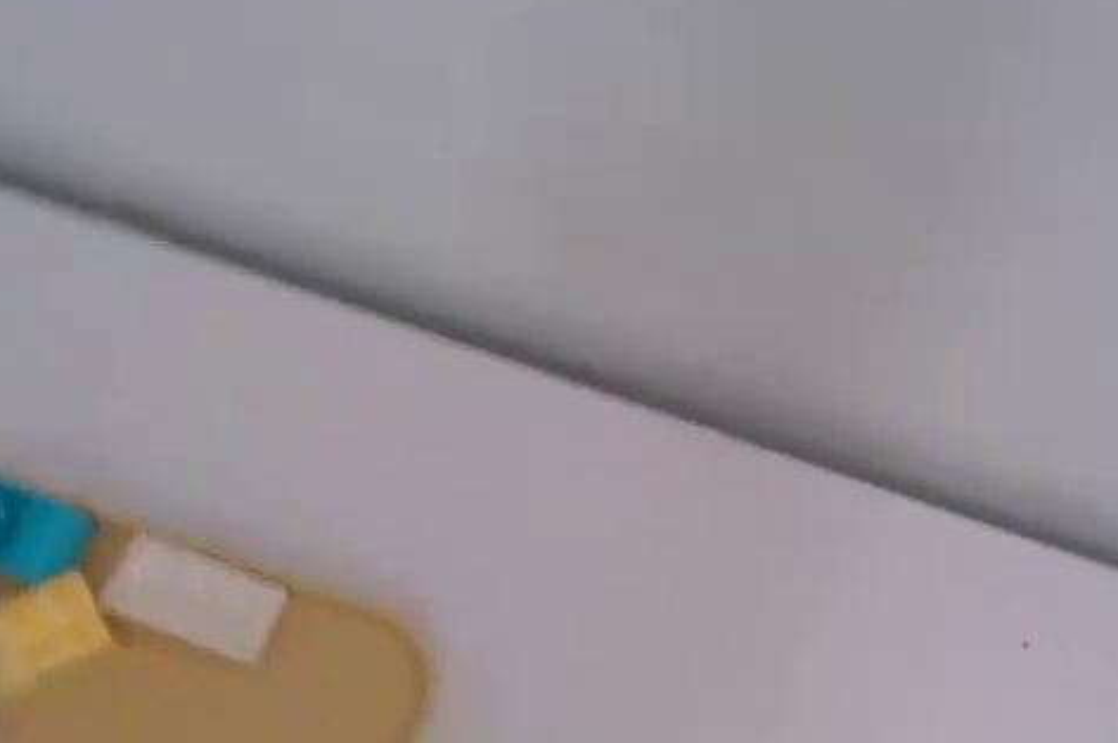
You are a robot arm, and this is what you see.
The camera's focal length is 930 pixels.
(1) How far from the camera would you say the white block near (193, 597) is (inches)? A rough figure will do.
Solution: 14in.
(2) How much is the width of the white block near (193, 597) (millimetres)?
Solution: 34mm.
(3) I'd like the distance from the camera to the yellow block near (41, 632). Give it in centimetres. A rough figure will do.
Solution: 34cm.
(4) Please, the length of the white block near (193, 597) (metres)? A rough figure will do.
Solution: 0.07m.
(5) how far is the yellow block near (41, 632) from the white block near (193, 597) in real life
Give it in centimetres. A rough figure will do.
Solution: 5cm.
